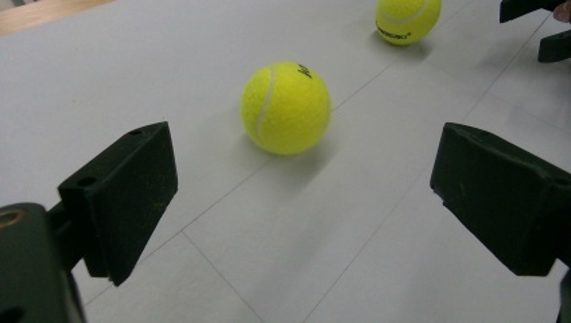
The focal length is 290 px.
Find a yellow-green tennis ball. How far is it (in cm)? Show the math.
Position in the image: (407, 16)
Opposite edges: (376, 22), (435, 22)
Size in the image = 435 − 376 = 59 px
True size ≈ 6.0 cm
Distance from the camera = focal length × true size ÷ size in the image = 290 × 6.0 ÷ 59 = 29.5 cm
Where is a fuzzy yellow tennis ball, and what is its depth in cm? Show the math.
Position in the image: (286, 102)
Opposite edges: (286, 62), (286, 154)
Size in the image = 154 − 62 = 92 px
True size ≈ 6.2 cm
Distance from the camera = focal length × true size ÷ size in the image = 290 × 6.2 ÷ 92 = 19.5 cm
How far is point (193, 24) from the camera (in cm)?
33.5
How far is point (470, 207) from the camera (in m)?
0.08
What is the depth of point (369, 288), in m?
0.18
